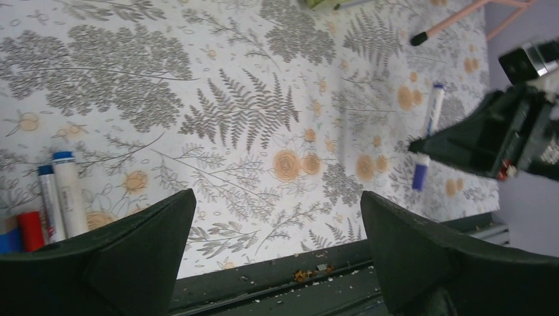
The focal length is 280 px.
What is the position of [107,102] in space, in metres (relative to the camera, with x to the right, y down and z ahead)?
(-0.160, -0.054, 0.260)

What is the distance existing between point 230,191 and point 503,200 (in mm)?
742

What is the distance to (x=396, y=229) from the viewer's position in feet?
0.342

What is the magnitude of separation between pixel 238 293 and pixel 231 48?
28.6 cm

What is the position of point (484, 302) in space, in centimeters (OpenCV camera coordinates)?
(4.4, 3.0, 6.0)

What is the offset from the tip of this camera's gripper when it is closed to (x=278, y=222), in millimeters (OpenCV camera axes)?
(-1, 57, 202)

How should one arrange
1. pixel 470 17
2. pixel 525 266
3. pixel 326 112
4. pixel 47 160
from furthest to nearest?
pixel 470 17 → pixel 326 112 → pixel 47 160 → pixel 525 266

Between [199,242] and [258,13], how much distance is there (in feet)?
0.933

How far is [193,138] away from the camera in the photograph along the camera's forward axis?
30.1 centimetres

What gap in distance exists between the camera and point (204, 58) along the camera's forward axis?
1.026 feet

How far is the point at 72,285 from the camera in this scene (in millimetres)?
62

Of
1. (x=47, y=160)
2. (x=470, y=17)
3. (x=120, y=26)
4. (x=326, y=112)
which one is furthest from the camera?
(x=470, y=17)

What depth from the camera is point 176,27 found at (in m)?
0.299

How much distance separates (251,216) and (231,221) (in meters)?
0.025

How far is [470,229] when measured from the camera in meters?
0.632

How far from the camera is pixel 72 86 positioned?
0.247m

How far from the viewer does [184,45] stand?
0.992 ft

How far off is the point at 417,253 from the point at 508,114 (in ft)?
0.954

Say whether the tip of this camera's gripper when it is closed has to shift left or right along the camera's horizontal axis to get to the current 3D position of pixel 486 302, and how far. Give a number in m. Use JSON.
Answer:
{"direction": "right", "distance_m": 0.046}

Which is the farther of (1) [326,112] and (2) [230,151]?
(1) [326,112]

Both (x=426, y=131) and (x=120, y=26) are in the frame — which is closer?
(x=120, y=26)

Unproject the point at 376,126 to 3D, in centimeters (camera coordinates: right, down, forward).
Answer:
(15.6, -5.6, 46.4)

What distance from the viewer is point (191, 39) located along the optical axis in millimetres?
307

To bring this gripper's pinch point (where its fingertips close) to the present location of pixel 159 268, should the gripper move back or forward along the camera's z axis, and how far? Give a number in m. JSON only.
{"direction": "back", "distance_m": 0.043}

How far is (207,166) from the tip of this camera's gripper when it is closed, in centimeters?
17.6

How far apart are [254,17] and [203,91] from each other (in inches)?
4.82

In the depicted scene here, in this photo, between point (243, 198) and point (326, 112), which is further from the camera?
point (326, 112)
